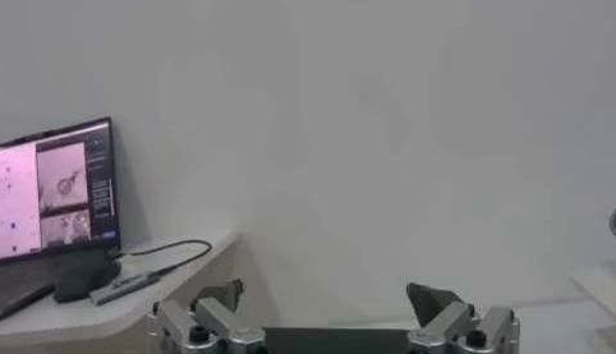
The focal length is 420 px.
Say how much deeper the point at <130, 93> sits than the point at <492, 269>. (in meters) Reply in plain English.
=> Just about 0.158 meters.
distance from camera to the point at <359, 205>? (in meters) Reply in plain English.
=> The point at <359, 205> sits about 0.738 meters away.
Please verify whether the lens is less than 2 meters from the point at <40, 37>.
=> yes
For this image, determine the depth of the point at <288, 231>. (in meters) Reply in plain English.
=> Close to 0.775 meters.
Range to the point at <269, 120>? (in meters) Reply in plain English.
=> 0.773 meters or so.
